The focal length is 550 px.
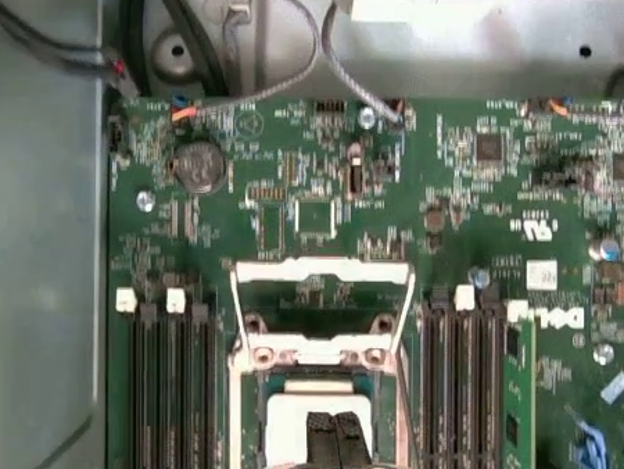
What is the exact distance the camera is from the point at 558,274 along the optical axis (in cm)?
23.7

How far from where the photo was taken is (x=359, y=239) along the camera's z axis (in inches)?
9.26

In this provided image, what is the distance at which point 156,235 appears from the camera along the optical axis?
23.4 centimetres

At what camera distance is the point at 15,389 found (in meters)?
0.17

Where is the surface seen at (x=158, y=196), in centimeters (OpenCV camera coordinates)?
(-6.6, -1.7, 23.4)

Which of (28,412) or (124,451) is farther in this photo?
(124,451)

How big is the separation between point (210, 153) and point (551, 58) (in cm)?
15.9

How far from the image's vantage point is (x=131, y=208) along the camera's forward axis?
234 mm

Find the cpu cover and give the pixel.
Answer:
(325, 267)

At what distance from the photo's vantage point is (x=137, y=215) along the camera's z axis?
234 mm

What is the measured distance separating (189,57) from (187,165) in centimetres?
5.5

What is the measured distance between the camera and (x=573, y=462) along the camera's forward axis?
239mm

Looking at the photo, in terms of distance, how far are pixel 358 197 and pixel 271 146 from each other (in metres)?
0.04

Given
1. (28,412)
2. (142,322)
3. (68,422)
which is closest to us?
(28,412)

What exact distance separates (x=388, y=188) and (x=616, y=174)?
0.10m

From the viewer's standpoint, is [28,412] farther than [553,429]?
No

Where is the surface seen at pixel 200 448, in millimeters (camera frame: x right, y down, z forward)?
(-47, 91, 234)

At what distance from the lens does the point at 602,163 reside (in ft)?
0.77
